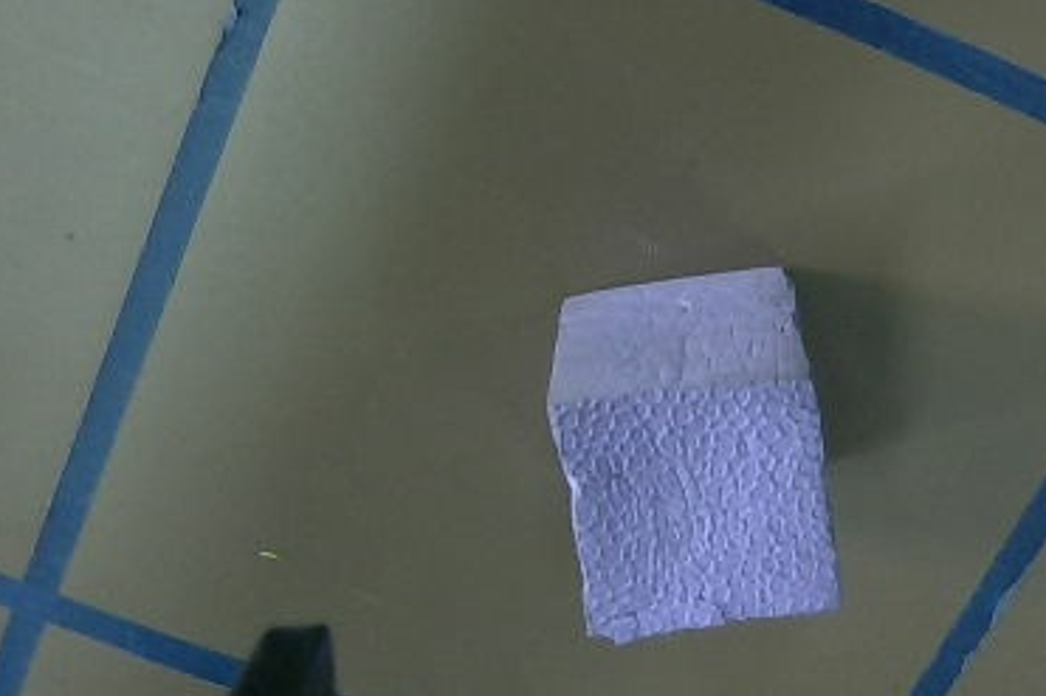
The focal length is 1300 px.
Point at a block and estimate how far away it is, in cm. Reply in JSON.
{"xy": [692, 457], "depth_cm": 27.2}
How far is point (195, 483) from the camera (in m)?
0.347
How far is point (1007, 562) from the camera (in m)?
0.353
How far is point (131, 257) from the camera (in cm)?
32.8
